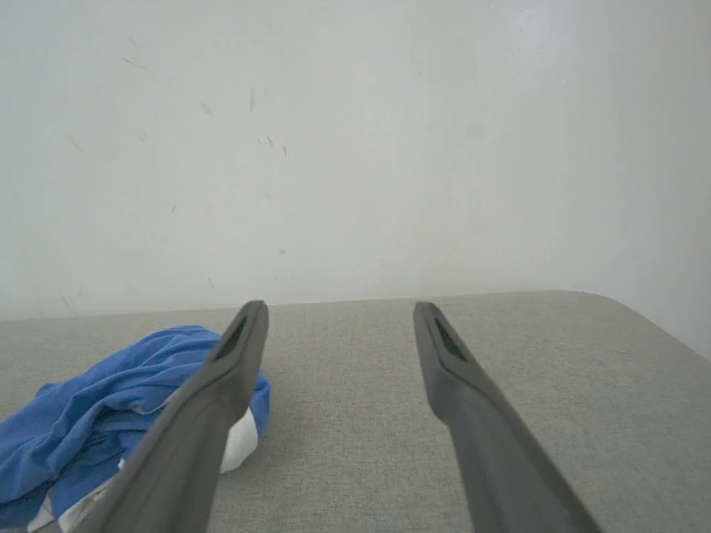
### How do pixel 254,509 and pixel 493,22 compare, which is closer to the camera?
(A) pixel 254,509 (B) pixel 493,22
A

### How do pixel 6,432 and pixel 318,207 compare, which is closer to the camera?
(A) pixel 6,432 (B) pixel 318,207
A

### Using depth, how far is pixel 88,66 from pixel 254,509?
(A) 314 mm (B) 1042 mm (C) 572 mm
C

### How far from the camera would you say pixel 88,66 is?
(A) 478 mm (B) 913 mm
A

### Where along the depth axis is pixel 198,30, counting from the camera?
(A) 464 mm (B) 944 mm (C) 112 mm (D) 228 mm
A

### is the camera less than 310 mm away from pixel 676,192
(A) Yes (B) No
B

### Checking: how far is pixel 493,22 from pixel 676,192?
(A) 354 mm (B) 842 mm (C) 1298 mm (D) 546 mm
A

### Measure the straight-line distance from pixel 318,207 to pixel 198,30.
(A) 262 mm (B) 142 mm (C) 76 mm (D) 41 mm
A

